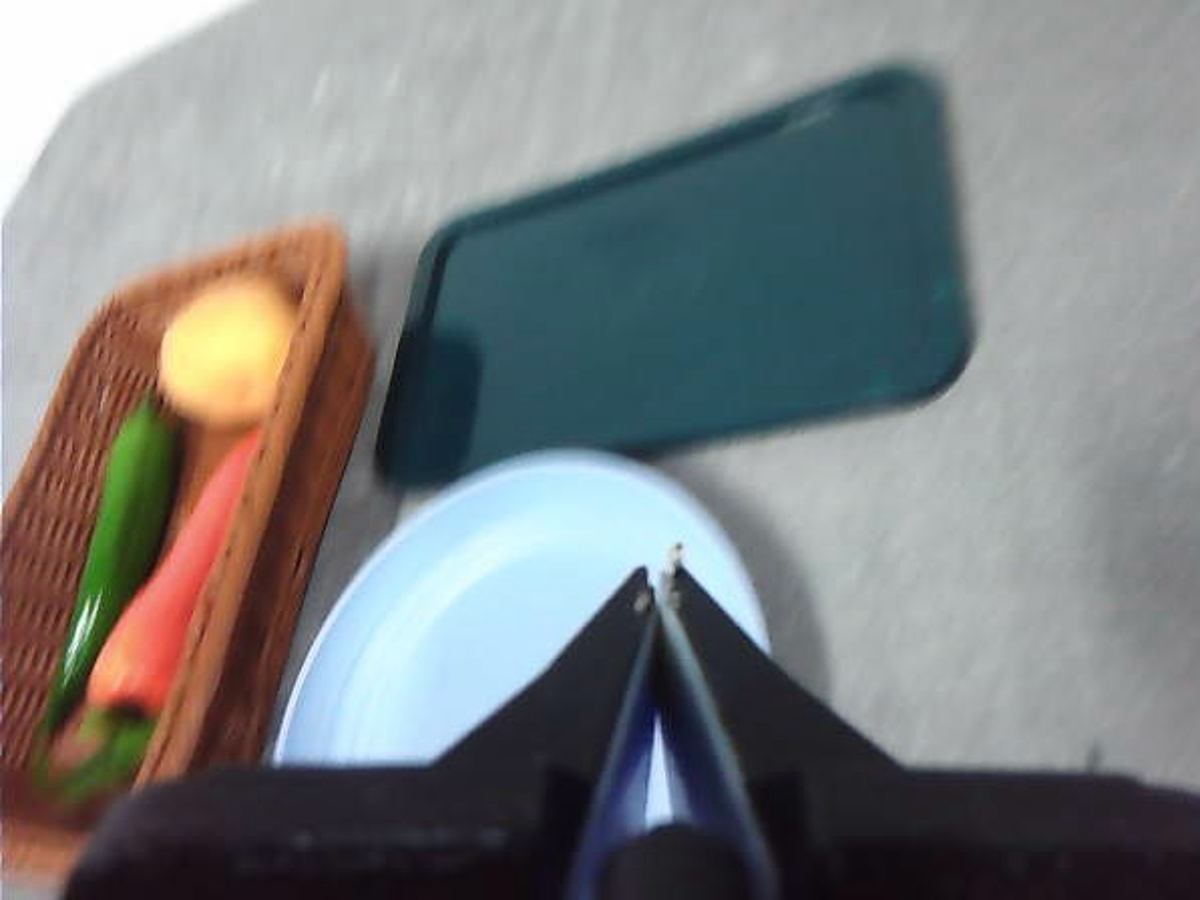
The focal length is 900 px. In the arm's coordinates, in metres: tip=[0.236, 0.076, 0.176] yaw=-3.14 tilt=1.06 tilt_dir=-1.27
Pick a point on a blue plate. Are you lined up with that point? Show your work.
Blue plate: pixel (503, 629)
Where the gripper would land if lowered vertically: (941, 847)
Gap right in the image ≈ -0.153 m
Gap up in the image ≈ 0.086 m
Image right, in the arm's axes = (cos(yaw), sin(yaw)) = (cos(-3.14), sin(-3.14)) = (-1.000, -0.002)
Image up, in the arm's axes = (-sin(yaw), cos(yaw)) = (0.002, -1.000)
Move = gap right * image right + gap up * image up = -0.153 * (-1.000, -0.002) + 0.086 * (0.002, -1.000) = (0.153, -0.086) m
Goal = tip + move = (0.236, 0.076) + (0.153, -0.086) = (0.389, -0.010) m
Distance to move = sqrt(0.153^2 + (-0.086)^2) = 0.176 m
Lined up (within 0.02 m)? 0.176 >= 0.02, so no
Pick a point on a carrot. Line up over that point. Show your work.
Carrot: pixel (179, 579)
Where the gripper would land if lowered vertically: (941, 847)
Gap right in the image ≈ -0.289 m
Gap up in the image ≈ 0.115 m
Image right, in the arm's axes = (cos(yaw), sin(yaw)) = (cos(-3.14), sin(-3.14)) = (-1.000, -0.002)
Image up, in the arm's axes = (-sin(yaw), cos(yaw)) = (0.002, -1.000)
Move = gap right * image right + gap up * image up = -0.289 * (-1.000, -0.002) + 0.115 * (0.002, -1.000) = (0.289, -0.114) m
Goal = tip + move = (0.236, 0.076) + (0.289, -0.114) = (0.525, -0.038) m
Distance to move = sqrt(0.289^2 + (-0.114)^2) = 0.311 m
Lined up to begin with (within 0.02 m)? 0.311 >= 0.02, so no
